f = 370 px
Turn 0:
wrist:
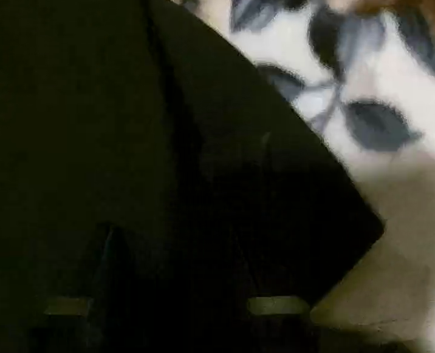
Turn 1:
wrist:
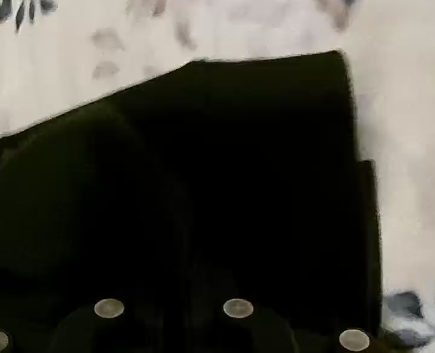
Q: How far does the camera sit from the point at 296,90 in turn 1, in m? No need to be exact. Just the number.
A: 0.14
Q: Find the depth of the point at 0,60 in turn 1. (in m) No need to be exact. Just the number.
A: 0.24
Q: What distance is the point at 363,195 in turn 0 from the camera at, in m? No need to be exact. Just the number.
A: 0.12
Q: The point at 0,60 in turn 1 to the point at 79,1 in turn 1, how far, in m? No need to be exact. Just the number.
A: 0.09
